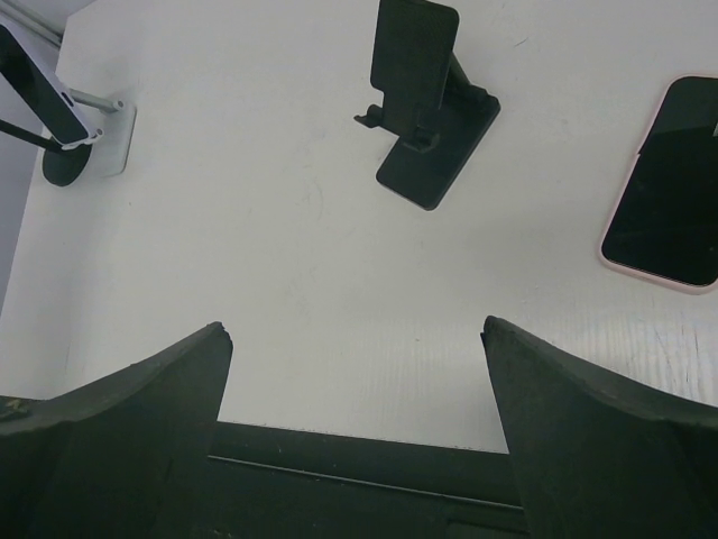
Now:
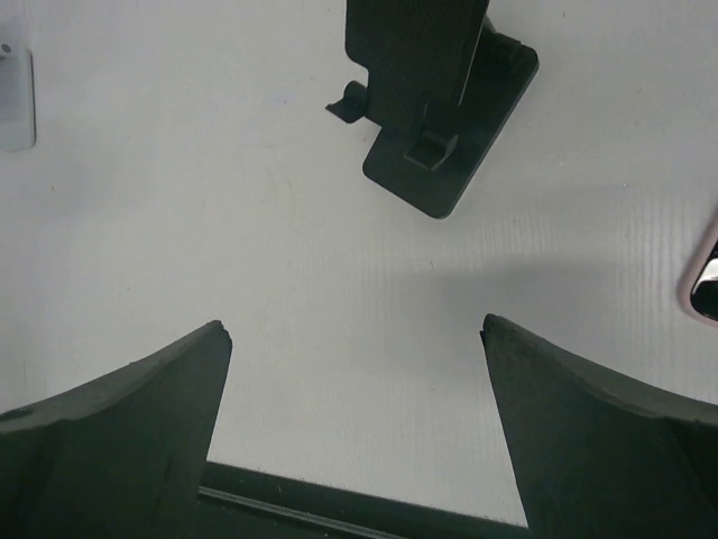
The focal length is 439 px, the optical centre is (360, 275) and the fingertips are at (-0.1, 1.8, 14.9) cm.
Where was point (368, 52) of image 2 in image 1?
[384, 80]
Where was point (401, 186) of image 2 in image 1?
[402, 185]
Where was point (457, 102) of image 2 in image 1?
[437, 106]
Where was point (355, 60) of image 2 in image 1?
[375, 87]
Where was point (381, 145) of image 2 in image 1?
[391, 157]
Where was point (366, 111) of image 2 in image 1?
[381, 122]
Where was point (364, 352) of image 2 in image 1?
[364, 315]
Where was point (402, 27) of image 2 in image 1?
[405, 62]
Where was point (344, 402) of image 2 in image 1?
[345, 358]
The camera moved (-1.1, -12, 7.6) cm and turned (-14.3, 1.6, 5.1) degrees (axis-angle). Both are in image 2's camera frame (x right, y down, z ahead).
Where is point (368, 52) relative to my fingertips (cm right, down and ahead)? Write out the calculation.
In image 1: (384, 80)
Lens distortion: small
Without the rotation = (384, 80) rotated by (14.3, -1.6, -5.1) degrees = (349, -72)
Parallax in y = -72 − 52 = -124 px
Pixels from centre = -72 − 275 = -347 px
Depth = (focal length × move down − pixels from centre × move ahead) ÷ parallax = (439 × (-12) − (-347) × 7.6) ÷ (-124) = (-5268 − (-2637.2)) ÷ (-124) = -2630.8 ÷ (-124) = 21.2 cm
Right of the camera = (x − centre x) × depth ÷ focal length = (368 − 360) × 21.2 ÷ 439 = 0.4 cm
Down from the camera = (y − centre y) × depth ÷ focal length = (52 − 275) × 21.2 ÷ 439 = -10.8 cm
Offset = (right, down, depth) − fingertips = (0.4, -10.8, 21.2) − (-0.1, 1.8, 14.9) = (0.5, -12.6, 6.3) cm
Between the fingers? no
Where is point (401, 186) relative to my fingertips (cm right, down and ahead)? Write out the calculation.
In image 1: (402, 185)
Lens distortion: small
Without the rotation = (402, 185) rotated by (14.3, -1.6, -5.1) degrees = (379, 59)
Parallax in y = 59 − 186 = -127 px
Pixels from centre = 59 − 275 = -216 px
Depth = (focal length × move down − pixels from centre × move ahead) ÷ parallax = (439 × (-12) − (-216) × 7.6) ÷ (-127) = (-5268 − (-1641.6)) ÷ (-127) = -3626.4 ÷ (-127) = 28.6 cm
Right of the camera = (x − centre x) × depth ÷ focal length = (401 − 360) × 28.6 ÷ 439 = 2.7 cm
Down from the camera = (y − centre y) × depth ÷ focal length = (186 − 275) × 28.6 ÷ 439 = -5.8 cm
Offset = (right, down, depth) − fingertips = (2.7, -5.8, 28.6) − (-0.1, 1.8, 14.9) = (2.8, -7.6, 13.7) cm
Between the fingers? no
